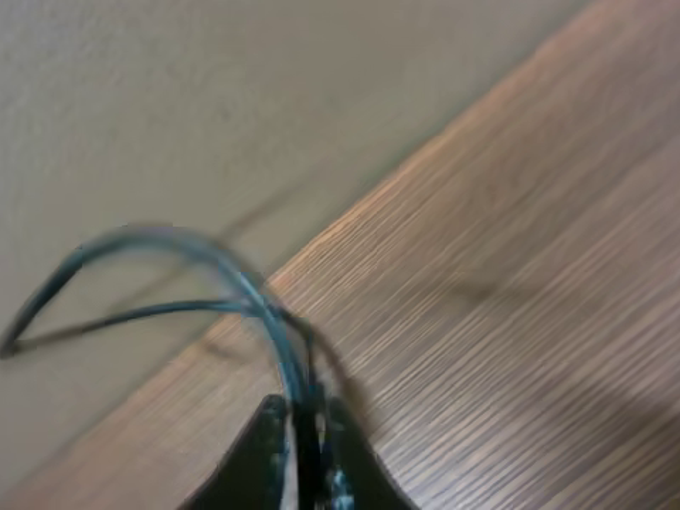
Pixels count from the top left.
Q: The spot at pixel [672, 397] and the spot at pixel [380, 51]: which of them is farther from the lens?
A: the spot at pixel [380, 51]
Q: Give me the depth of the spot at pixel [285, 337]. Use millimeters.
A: around 270 millimetres
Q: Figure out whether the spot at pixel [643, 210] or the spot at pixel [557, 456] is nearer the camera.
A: the spot at pixel [557, 456]
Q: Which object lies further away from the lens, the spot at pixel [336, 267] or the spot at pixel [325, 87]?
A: the spot at pixel [336, 267]
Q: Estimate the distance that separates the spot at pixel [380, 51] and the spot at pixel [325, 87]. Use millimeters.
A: around 34 millimetres
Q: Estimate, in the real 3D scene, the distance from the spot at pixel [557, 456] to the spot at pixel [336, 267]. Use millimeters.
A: around 149 millimetres
